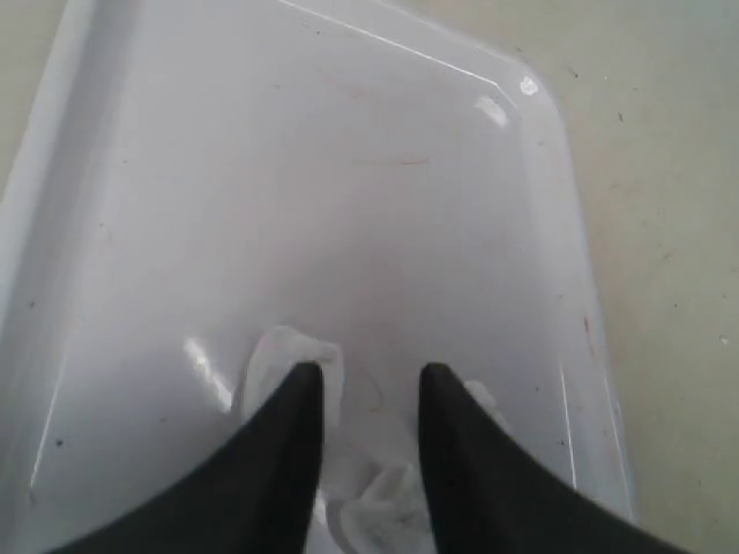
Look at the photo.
So how far away from us is pixel (x=53, y=242) in this picture? Report lengths in centimetres.
Answer: ~13.7 centimeters
Tell me if pixel (x=441, y=413) is beyond 23 centimeters from the camera. True or false?
Answer: False
Estimate how far from the lens pixel (x=170, y=202) is. Report lengths in centimetres.
Answer: ~16.0 centimeters
What is the depth value of pixel (x=330, y=109)? Report lengths in centimetres.
Answer: ~20.4 centimeters
Is it pixel (x=599, y=352) or pixel (x=710, y=171) that's closer to the camera?
Answer: Pixel (x=599, y=352)
What's the 3D distance pixel (x=441, y=413) to pixel (x=170, y=202)? Report lengths in centimetres.
Answer: ~10.3 centimeters
distance camera pixel (x=539, y=276)
Report lengths in centimetres.
Answer: ~22.4 centimeters
